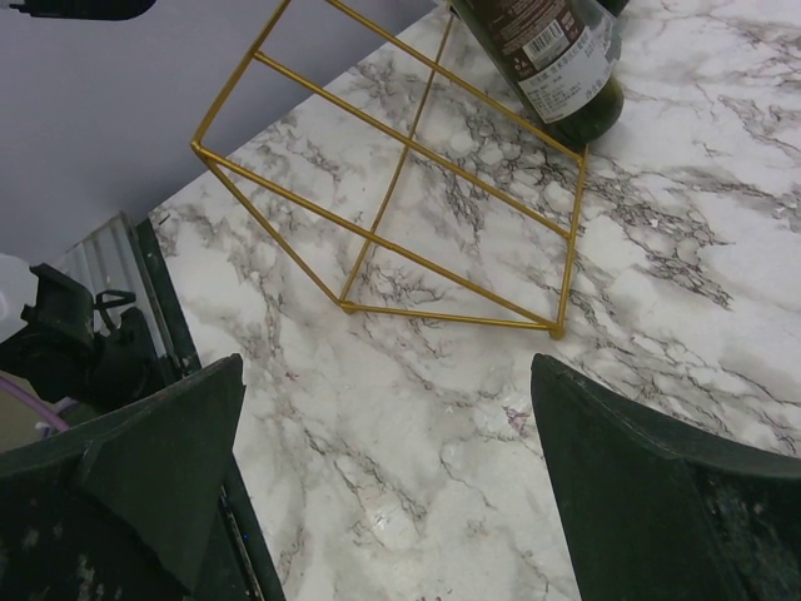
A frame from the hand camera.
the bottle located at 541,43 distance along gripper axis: 30.7 centimeters
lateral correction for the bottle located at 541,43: Right
